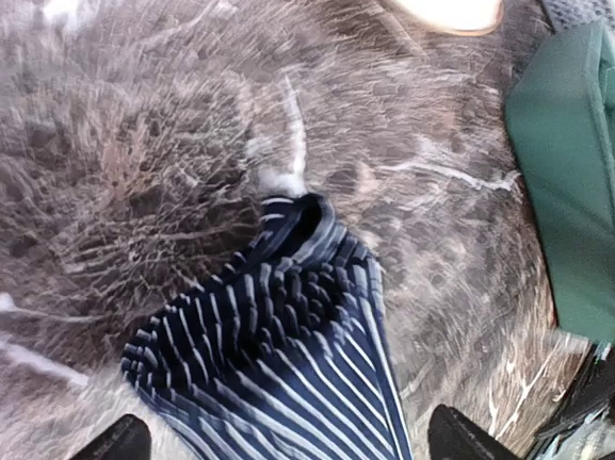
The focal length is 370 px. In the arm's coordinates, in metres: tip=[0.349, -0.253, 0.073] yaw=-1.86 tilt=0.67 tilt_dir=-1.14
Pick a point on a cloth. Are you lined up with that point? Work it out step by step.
Cloth: pixel (263, 365)
Where the gripper would land if lowered vertically: (242, 396)
Offset right in the picture ≈ 0.007 m
Offset up in the picture ≈ 0.011 m
Picture right, in the arm's axes = (cos(yaw), sin(yaw)) = (cos(-1.86), sin(-1.86)) = (-0.285, -0.958)
Picture up, in the arm's axes = (-sin(yaw), cos(yaw)) = (0.958, -0.285)
Move = offset right × picture right + offset up × picture up = 0.007 × (-0.285, -0.958) + 0.011 × (0.958, -0.285) = (0.009, -0.010) m
Goal = tip + move = (0.349, -0.253) + (0.009, -0.010) = (0.358, -0.263) m
Length of the move = √(0.009² + (-0.010)²) = 0.013 m
Lined up (within 0.02 m)? 0.013 < 0.02, so yes
